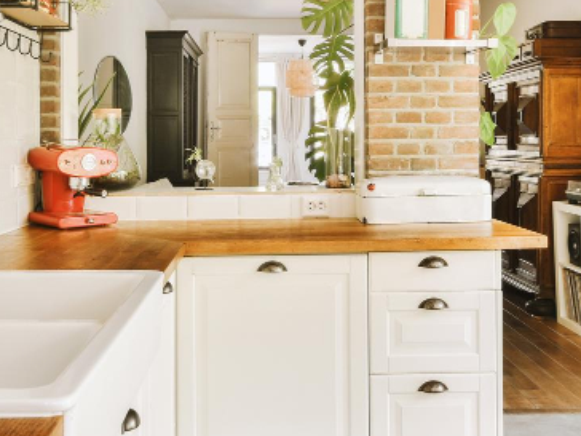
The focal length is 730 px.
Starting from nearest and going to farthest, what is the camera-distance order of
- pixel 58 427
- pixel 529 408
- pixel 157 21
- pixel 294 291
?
1. pixel 58 427
2. pixel 294 291
3. pixel 529 408
4. pixel 157 21

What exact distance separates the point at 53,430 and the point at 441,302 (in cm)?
166

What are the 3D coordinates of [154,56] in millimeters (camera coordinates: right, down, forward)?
(-1308, -1558, 6891)

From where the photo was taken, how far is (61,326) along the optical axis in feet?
4.01

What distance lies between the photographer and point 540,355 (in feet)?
13.5

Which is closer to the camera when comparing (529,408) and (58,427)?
(58,427)

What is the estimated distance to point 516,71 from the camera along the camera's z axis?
526 centimetres

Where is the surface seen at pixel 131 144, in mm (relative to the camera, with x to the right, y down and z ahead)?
(-1378, -652, 6295)

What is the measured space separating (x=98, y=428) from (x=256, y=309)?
129cm

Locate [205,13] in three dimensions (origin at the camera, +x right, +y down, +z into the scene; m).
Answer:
(-0.98, -2.35, 8.19)

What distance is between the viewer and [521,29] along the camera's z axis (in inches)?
256

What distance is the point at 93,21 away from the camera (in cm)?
484

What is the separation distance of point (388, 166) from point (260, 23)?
622cm

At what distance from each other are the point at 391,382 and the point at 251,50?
6430 millimetres

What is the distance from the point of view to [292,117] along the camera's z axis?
31.6 ft

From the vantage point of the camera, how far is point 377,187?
8.24ft

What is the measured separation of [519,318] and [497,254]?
112 inches

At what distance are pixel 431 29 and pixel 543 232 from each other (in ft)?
8.54

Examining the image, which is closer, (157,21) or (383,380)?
(383,380)

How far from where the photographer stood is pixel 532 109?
506 centimetres

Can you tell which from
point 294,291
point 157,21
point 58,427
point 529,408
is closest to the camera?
point 58,427

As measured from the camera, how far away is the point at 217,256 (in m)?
2.25
